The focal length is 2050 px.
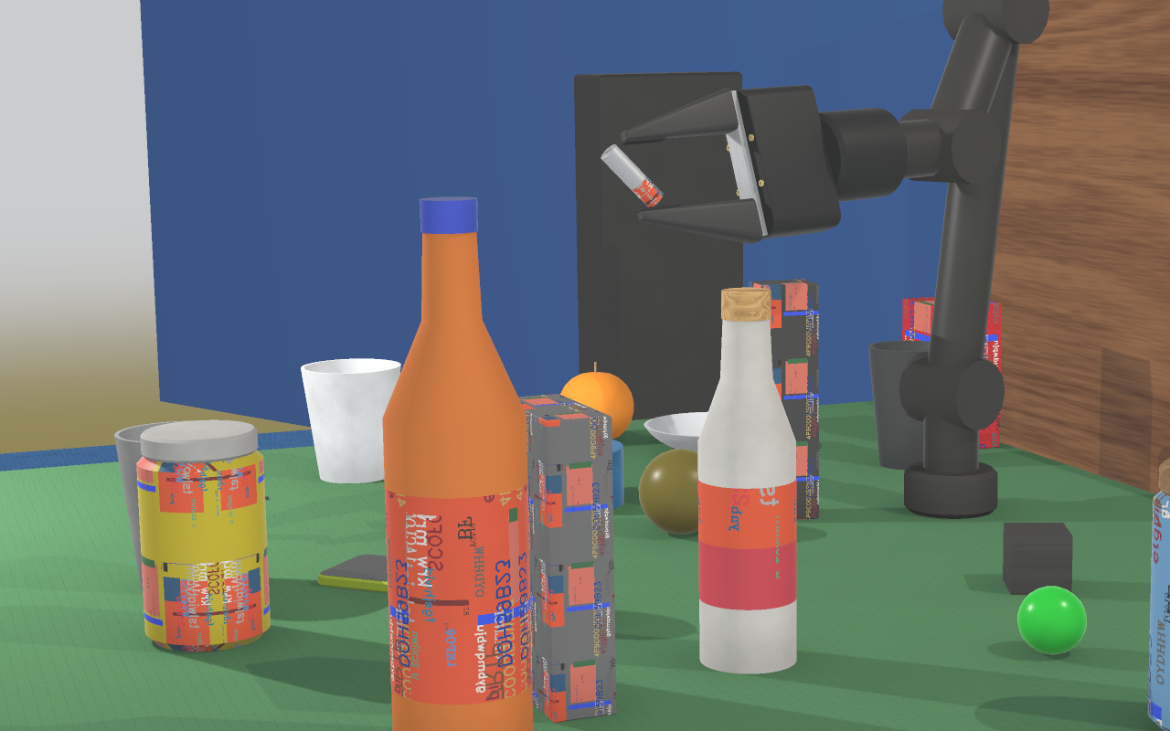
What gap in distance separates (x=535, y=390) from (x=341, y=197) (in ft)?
2.937

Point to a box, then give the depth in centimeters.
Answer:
(570, 557), 114.8 centimeters

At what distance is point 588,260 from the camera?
10.090 feet

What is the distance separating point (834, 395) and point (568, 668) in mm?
3624

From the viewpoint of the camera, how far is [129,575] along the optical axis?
4.946 ft

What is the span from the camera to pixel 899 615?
4.479ft

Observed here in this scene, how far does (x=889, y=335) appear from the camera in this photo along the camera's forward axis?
4606 mm

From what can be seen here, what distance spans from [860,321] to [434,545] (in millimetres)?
3674

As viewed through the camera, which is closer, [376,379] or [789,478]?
[789,478]

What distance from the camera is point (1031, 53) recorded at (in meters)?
2.105

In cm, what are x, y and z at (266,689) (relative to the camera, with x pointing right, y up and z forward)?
(-19.1, -19.5, 123.0)

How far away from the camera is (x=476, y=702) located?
3.505 ft

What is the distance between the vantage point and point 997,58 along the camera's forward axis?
160.7 centimetres

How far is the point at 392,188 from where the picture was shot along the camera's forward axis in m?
5.678

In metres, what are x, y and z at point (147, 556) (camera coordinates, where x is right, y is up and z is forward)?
(-0.280, -0.122, 1.310)

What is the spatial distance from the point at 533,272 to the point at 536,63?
0.541m

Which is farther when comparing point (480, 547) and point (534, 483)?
point (534, 483)

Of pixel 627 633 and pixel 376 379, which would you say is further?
pixel 376 379

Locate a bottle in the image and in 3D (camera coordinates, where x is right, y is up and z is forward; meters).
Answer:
[456,505], at (-0.066, -0.072, 1.051)
